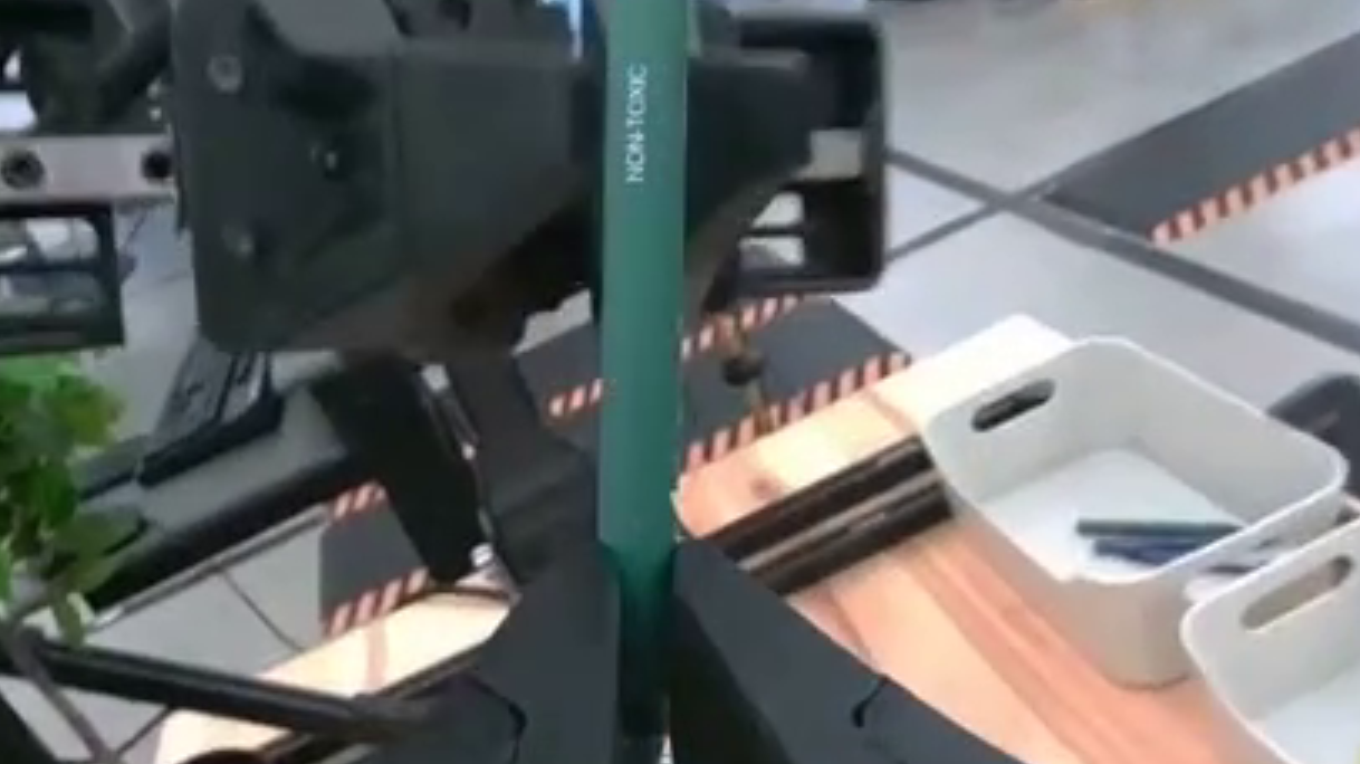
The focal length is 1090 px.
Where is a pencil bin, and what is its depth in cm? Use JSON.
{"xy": [1103, 437], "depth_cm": 69.7}
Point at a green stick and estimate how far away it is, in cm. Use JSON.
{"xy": [648, 18], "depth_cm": 11.1}
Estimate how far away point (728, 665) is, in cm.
8.1
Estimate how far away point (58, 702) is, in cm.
54.2
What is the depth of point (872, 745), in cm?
6.6
